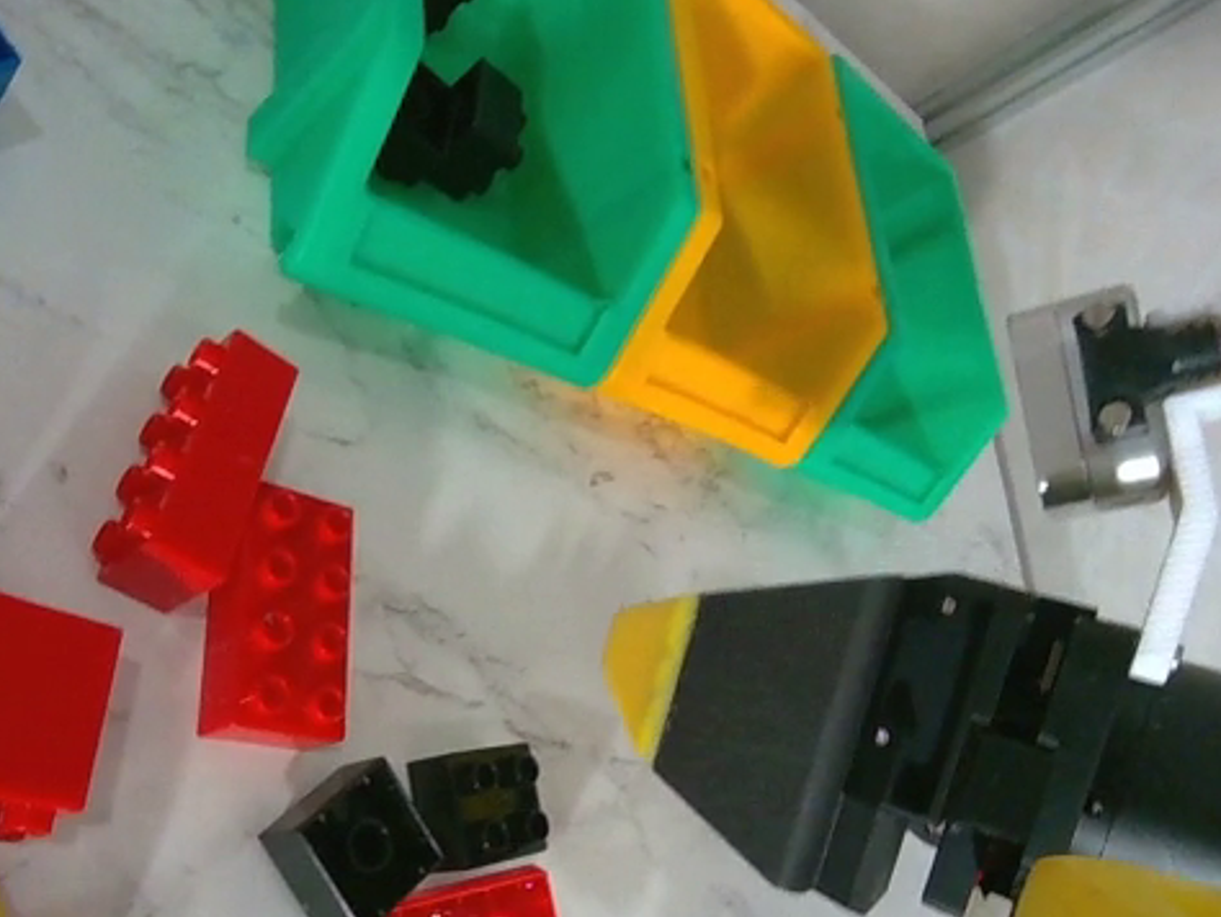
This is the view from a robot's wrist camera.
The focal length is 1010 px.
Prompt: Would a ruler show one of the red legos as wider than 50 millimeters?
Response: no

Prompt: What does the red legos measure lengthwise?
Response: 63 millimeters

